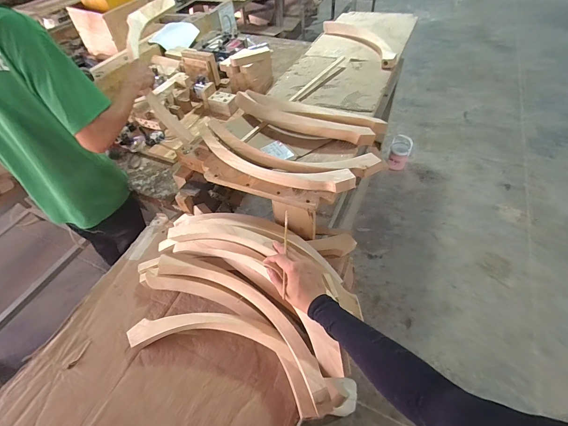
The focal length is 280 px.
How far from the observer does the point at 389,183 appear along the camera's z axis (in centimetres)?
195.9

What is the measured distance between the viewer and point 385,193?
1.924 m

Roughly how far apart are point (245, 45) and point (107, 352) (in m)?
1.437

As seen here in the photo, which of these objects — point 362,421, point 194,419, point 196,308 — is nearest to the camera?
point 194,419

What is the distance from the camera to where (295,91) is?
1007 mm

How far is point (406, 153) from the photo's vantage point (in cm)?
195.0

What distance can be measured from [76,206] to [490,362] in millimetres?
1756

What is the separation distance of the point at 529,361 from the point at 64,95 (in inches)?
76.32

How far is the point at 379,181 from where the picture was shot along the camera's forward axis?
76.70 inches

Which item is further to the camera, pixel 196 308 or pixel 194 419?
pixel 196 308

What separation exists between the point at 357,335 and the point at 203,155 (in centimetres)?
65.5

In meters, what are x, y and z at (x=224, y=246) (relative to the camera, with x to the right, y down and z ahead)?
(-0.142, 0.079, 0.680)

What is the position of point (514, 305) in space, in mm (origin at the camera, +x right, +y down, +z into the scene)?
(1128, 451, 1390)

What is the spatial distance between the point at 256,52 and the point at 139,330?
3.652 ft

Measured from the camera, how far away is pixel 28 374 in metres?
0.649

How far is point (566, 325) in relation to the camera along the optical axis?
132.2 cm

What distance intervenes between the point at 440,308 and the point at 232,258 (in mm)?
1292

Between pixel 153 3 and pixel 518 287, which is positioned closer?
pixel 153 3

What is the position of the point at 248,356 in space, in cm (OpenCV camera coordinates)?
(-8.2, 33.1, 65.3)

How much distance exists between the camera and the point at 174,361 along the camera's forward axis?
652mm

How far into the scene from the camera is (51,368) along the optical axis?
65.5 centimetres

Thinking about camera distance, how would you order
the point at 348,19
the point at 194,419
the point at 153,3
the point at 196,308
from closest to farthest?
the point at 194,419 < the point at 196,308 < the point at 153,3 < the point at 348,19
